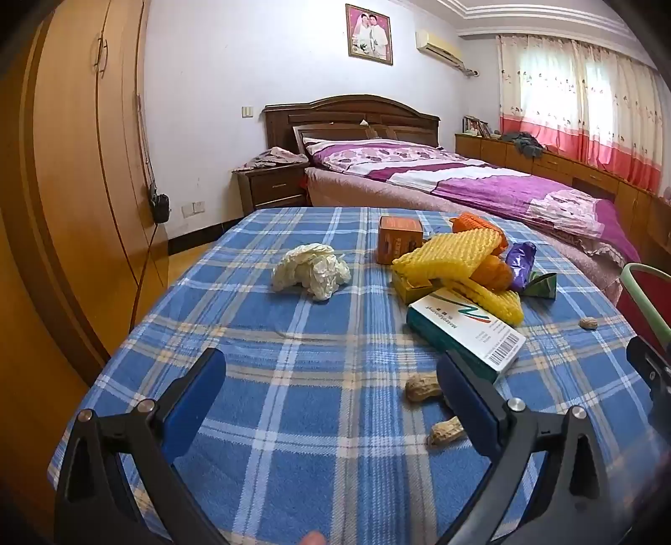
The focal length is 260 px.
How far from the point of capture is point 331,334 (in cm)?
19.8

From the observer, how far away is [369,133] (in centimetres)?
210.9

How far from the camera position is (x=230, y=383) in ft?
0.517

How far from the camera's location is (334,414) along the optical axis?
0.139 meters

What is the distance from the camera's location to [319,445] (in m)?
0.121

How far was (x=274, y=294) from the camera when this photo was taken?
0.819 feet

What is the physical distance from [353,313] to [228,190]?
6.246 feet

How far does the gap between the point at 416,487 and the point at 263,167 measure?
179.7 centimetres

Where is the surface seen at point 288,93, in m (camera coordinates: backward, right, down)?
(-1.681, -0.354, -1.487)

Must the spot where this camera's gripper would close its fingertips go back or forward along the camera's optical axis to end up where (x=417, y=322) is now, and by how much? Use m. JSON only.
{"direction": "forward", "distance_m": 0.059}

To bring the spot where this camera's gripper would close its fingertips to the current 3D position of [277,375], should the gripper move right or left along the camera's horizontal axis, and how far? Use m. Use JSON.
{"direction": "left", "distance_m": 0.037}

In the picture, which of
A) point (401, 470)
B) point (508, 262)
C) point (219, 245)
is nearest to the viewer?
point (401, 470)

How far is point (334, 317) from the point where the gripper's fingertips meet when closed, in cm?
8.5

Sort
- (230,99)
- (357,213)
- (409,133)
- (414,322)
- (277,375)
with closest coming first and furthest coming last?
(277,375)
(414,322)
(357,213)
(230,99)
(409,133)

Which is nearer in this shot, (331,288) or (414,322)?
(414,322)

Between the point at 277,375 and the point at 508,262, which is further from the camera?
the point at 508,262

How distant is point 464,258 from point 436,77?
3490 millimetres

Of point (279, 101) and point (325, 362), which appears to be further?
point (279, 101)

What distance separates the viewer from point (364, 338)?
0.632 ft

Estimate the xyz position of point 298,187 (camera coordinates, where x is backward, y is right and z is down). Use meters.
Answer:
(-1.729, -0.237, -0.635)

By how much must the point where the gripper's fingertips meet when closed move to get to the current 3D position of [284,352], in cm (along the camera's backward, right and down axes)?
(-5.3, -3.6, 2.1)

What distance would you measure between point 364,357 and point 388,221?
169 millimetres

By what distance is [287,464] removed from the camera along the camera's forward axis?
0.110 metres

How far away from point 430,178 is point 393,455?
1193 millimetres

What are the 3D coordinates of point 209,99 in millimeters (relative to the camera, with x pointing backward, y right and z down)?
(-1393, -904, -1306)

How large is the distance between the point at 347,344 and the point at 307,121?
2.123 meters

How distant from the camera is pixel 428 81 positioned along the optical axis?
2.289 meters
